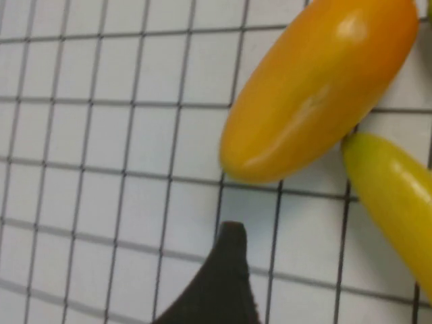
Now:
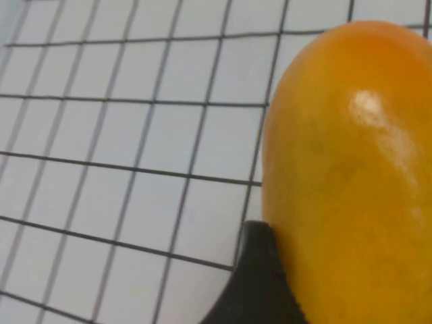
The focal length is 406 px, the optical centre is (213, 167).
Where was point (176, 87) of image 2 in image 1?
out of view
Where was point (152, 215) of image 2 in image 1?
[122, 76]
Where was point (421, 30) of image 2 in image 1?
out of view
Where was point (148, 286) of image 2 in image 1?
[130, 129]
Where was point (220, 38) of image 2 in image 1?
out of view
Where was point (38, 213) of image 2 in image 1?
[34, 91]
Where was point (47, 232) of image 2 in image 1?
[45, 104]
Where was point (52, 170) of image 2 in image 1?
[34, 53]
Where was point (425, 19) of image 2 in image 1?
out of view
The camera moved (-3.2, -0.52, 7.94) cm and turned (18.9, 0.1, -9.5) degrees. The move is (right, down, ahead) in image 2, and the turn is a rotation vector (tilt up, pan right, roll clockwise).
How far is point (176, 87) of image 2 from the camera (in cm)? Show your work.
Match in image 1: out of view, so can't triangulate
Estimated depth ~ 28.8 cm
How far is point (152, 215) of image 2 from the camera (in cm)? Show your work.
Match in image 1: (122, 76)
Lens distortion: small
With the camera's turn undone = (122, 76) rotated by (-18.9, -0.1, 9.5) degrees = (128, 197)
Parallax in x = 128 - 152 = -24 px
Pixels from centre = 128 - 213 = -85 px
Depth = (focal length * move right - pixels from centre * move ahead) / parallax = (406 * (-3.2) - (-85) * 7.94) / (-24) = (-1299.2 - (-674.9)) / (-24) = -624.3 / (-24) = 26.0 cm
